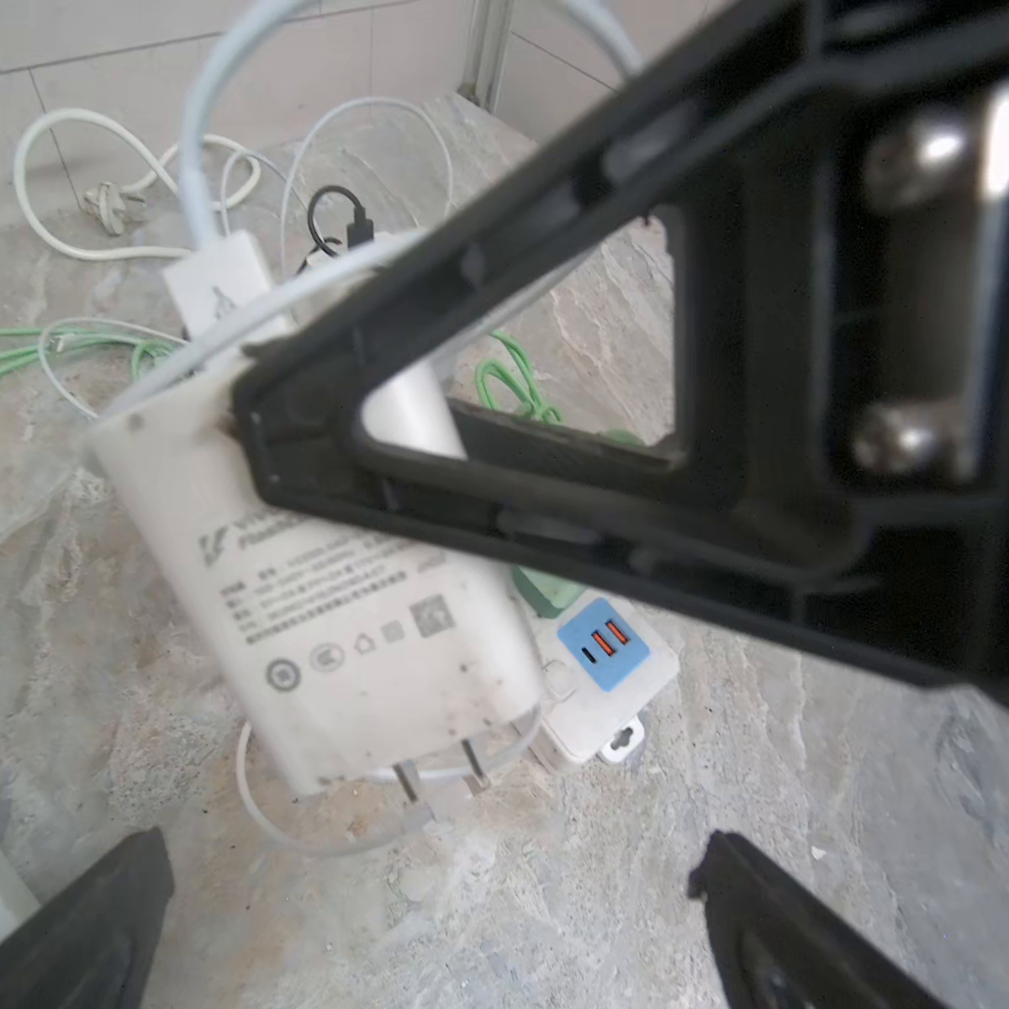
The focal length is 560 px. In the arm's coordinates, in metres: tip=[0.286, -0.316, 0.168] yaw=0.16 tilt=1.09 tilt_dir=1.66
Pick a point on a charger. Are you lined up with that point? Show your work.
Charger: at (343, 612)
Where the gripper would land, going straight down: (372, 925)
Gap right in the image: about -0.017 m
Gap up in the image: about 0.026 m
Image right, in the arm's axes = (cos(yaw), sin(yaw)) = (cos(0.16), sin(0.16)) = (0.987, 0.159)
Image up, in the arm's axes = (-sin(yaw), cos(yaw)) = (-0.159, 0.987)
Move = gap right * image right + gap up * image up = -0.017 * (0.987, 0.159) + 0.026 * (-0.159, 0.987) = (-0.021, 0.023) m
New position = tip + move = (0.286, -0.316) + (-0.021, 0.023) = (0.265, -0.293) m
Length of the move = sqrt((-0.021)^2 + 0.023^2) = 0.031 m
Lined up (within 0.02 m)? 0.031 >= 0.02, so no
